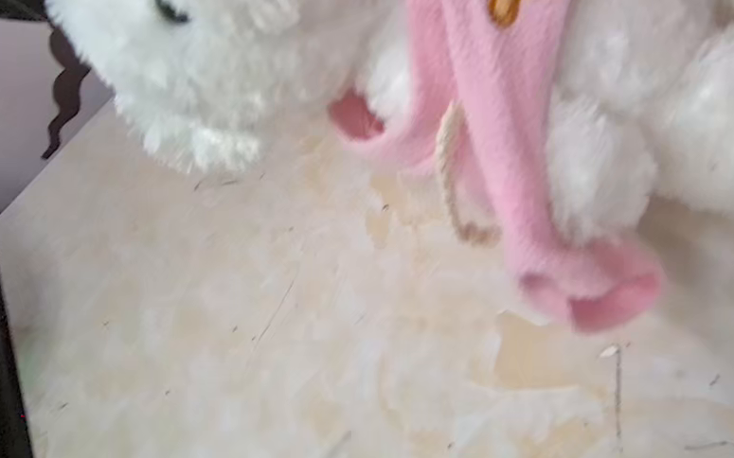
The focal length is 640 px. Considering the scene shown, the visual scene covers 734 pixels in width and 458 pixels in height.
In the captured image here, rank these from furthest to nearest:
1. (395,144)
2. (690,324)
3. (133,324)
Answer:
(133,324), (690,324), (395,144)

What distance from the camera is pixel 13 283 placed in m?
0.551

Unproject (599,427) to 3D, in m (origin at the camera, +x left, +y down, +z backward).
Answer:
(-0.080, 0.062, -0.222)

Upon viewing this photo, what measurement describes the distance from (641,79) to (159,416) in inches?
11.45

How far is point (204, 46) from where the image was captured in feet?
0.566

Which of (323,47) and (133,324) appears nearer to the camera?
(323,47)

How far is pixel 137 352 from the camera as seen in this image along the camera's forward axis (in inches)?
15.74

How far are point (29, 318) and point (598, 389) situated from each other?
16.86 inches

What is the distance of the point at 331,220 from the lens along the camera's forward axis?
0.361 meters

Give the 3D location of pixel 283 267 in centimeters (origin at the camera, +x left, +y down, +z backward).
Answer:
(4.5, 1.8, -36.3)

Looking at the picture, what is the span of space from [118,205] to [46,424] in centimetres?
16.2

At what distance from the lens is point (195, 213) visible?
17.60 inches

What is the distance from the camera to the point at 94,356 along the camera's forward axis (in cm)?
42.5

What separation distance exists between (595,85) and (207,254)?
0.951 feet

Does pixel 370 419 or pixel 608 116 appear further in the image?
pixel 370 419

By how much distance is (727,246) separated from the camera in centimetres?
22.3

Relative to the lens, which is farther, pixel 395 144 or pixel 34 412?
pixel 34 412

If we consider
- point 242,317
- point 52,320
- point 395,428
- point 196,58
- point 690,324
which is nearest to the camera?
point 196,58

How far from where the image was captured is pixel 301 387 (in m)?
0.310

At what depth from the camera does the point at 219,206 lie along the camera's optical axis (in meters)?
0.433

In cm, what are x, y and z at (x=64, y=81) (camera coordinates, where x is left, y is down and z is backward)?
(32.2, -15.2, -70.1)

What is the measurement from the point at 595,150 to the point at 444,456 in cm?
13.2

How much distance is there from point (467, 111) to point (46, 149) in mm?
660
